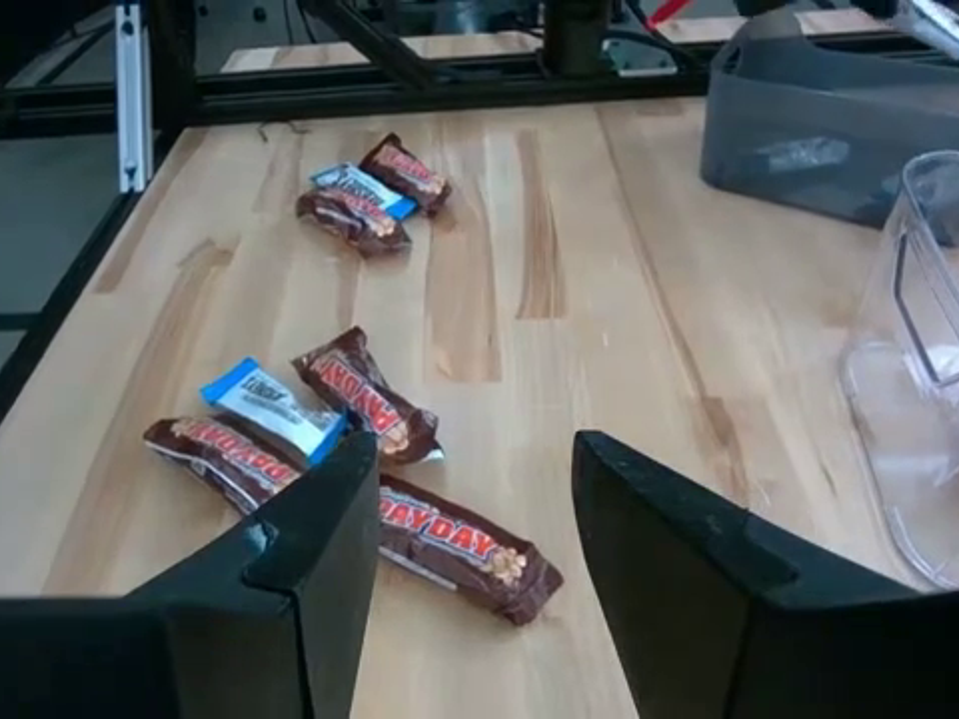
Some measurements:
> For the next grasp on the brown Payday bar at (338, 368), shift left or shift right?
Left.
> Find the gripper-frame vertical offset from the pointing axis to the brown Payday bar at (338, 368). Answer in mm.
Move 67mm down.
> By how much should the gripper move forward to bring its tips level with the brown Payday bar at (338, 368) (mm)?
212mm from the fingertips.
